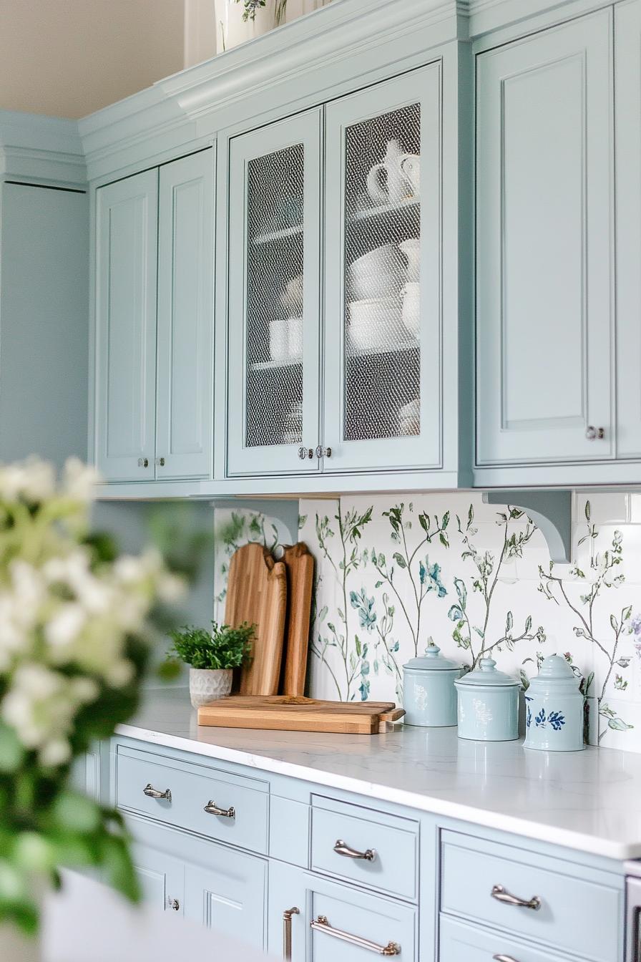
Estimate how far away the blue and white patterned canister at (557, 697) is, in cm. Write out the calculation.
Opposite edges: (554, 654), (554, 752)
Real span ~ 19.5 cm
Span in pixels = 752 - 654 = 98 px
Focal length ~ 1180 px
Depth = focal length * real span / span in pixels = 1180 * 19.5 / 98 = 234.8 cm
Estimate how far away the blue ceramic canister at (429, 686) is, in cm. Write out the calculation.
Opposite edges: (433, 645), (433, 727)
Real span ~ 18.7 cm
Span in pixels = 727 - 645 = 82 px
Depth = focal length * real span / span in pixels = 1180 * 18.7 / 82 = 269.1 cm
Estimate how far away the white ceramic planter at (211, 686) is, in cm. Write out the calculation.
Opposite edges: (189, 688), (231, 688)
Real span ~ 11.2 cm
Span in pixels = 231 - 189 = 42 px
Depth = focal length * real span / span in pixels = 1180 * 11.2 / 42 = 314.7 cm
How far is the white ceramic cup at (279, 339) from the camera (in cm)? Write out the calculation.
Opposite edges: (278, 320), (278, 363)
Real span ~ 10.2 cm
Span in pixels = 363 - 320 = 43 px
Depth = focal length * real span / span in pixels = 1180 * 10.2 / 43 = 279.9 cm
